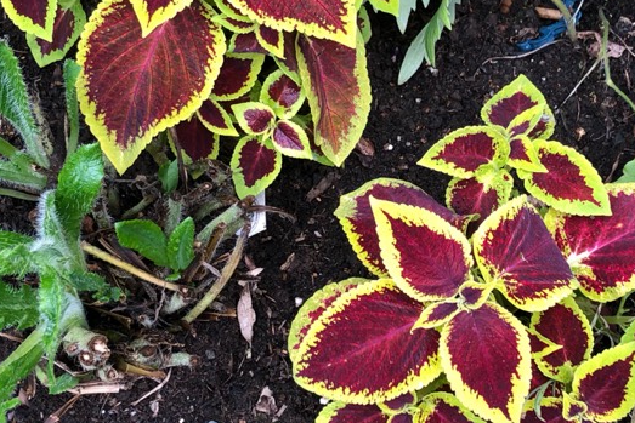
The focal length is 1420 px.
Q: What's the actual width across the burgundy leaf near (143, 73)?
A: My estimate is 7.0 cm.
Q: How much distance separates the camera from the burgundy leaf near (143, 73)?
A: About 74.0 cm.
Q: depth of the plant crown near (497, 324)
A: 74.4 cm from the camera.
